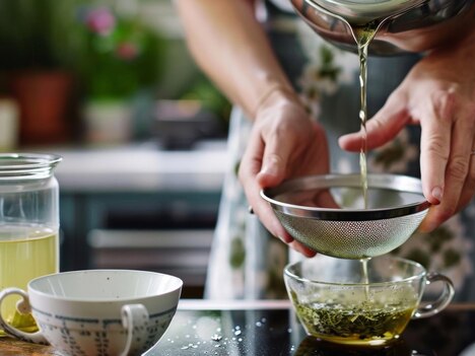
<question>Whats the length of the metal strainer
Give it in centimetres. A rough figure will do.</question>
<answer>14 centimetres.</answer>
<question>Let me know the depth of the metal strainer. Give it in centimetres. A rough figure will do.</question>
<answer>120 centimetres.</answer>
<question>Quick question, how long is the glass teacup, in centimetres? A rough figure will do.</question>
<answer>14 centimetres.</answer>
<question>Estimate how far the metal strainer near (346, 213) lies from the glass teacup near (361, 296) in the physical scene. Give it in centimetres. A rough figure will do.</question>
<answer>8 centimetres.</answer>
